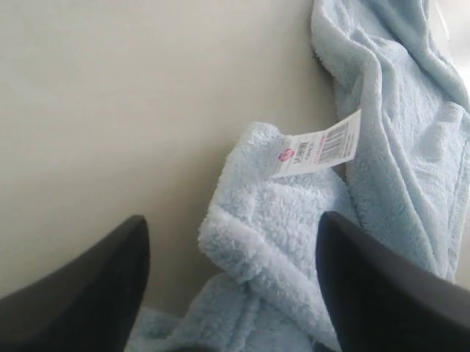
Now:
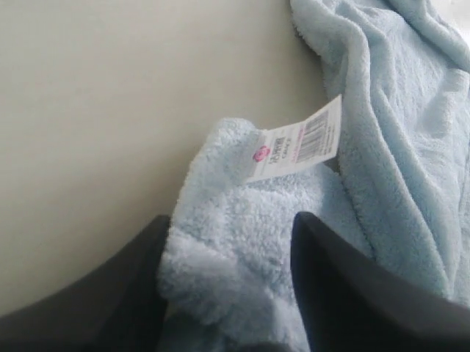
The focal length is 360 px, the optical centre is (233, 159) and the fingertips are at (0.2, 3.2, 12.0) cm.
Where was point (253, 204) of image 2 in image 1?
[278, 194]
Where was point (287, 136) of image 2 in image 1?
[310, 141]
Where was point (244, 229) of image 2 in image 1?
[271, 212]
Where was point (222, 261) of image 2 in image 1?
[254, 234]
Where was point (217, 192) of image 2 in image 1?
[249, 181]
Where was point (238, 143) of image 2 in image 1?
[267, 144]
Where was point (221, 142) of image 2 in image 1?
[254, 141]
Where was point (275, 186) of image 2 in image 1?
[295, 184]
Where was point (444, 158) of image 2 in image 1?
[437, 180]
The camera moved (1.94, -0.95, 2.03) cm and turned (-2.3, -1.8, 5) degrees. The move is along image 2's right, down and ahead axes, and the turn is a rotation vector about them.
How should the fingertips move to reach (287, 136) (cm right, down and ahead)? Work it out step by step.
In image 1: (310, 141)
Lens distortion: small
Corrected for the turn = (310, 141) rotated by (2.3, 1.8, -5) degrees = (320, 119)
Shift in x = 320 − 287 = 33 px
Pixels from centre = 320 − 233 = 87 px
Depth = (focal length × move right − pixels from centre × move ahead) / shift = (360 × 1.94 − 87 × 2.03) / 33 = (698.4 − 176.61) / 33 = 521.79 / 33 = 15.8 cm
Right of the camera = (x − centre x) × depth / focal length = (287 − 233) × 15.8 / 360 = 2.4 cm
Down from the camera = (y − centre y) × depth / focal length = (136 − 159) × 15.8 / 360 = -1.0 cm
Offset = (right, down, depth) − fingertips = (2.4, -1.0, 15.8) − (0.2, 3.2, 12.0) = (2.2, -4.2, 3.8) cm
Between the fingers? no
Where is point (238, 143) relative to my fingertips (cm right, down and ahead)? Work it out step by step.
In image 1: (267, 144)
Lens distortion: small
Corrected for the turn = (267, 144) rotated by (2.3, 1.8, -5) degrees = (276, 126)
Shift in x = 276 − 238 = 38 px
Pixels from centre = 276 − 233 = 43 px
Depth = (focal length × move right − pixels from centre × move ahead) / shift = (360 × 1.94 − 43 × 2.03) / 38 = (698.4 − 87.29) / 38 = 611.11 / 38 = 16.1 cm
Right of the camera = (x − centre x) × depth / focal length = (238 − 233) × 16.1 / 360 = 0.2 cm
Down from the camera = (y − centre y) × depth / focal length = (143 − 159) × 16.1 / 360 = -0.7 cm
Offset = (right, down, depth) − fingertips = (0.2, -0.7, 16.1) − (0.2, 3.2, 12.0) = (0.0, -3.9, 4.1) cm
Between the fingers? no
